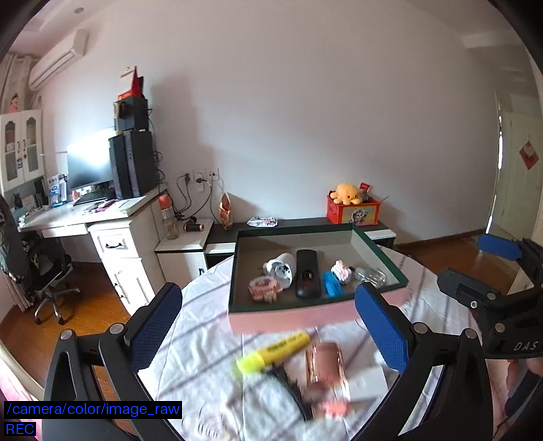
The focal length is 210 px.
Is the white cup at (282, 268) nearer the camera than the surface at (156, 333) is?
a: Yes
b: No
b
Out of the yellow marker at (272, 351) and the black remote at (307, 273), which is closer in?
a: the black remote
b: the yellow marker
b
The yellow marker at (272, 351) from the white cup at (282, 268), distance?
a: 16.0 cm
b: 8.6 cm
a
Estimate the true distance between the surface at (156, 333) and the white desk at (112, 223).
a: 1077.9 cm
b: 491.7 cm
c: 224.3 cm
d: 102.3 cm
d
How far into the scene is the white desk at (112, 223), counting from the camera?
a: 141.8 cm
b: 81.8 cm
b
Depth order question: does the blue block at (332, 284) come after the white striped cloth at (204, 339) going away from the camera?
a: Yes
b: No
a
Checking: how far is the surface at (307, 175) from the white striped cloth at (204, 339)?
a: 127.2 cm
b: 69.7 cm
a
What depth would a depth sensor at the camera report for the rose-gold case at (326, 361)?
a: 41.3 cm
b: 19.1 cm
b
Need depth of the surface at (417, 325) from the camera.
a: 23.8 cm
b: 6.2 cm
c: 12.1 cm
b
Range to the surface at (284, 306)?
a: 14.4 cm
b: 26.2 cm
b
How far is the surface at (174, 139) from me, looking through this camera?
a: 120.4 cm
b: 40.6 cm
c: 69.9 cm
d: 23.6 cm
a
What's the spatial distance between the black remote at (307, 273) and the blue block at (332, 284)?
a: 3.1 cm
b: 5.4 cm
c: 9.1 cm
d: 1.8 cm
b
